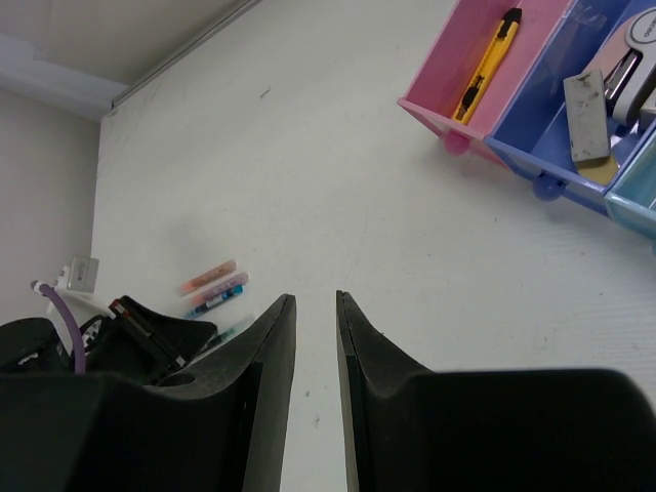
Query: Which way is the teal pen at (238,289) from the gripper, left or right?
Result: Left.
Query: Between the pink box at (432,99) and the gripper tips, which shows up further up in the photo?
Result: The pink box at (432,99).
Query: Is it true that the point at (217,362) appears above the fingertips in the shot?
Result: No.
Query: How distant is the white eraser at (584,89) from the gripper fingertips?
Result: 22.6 cm.
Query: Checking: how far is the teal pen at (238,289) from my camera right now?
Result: 47.5 cm.
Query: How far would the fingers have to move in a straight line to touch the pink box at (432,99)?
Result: 22.4 cm.
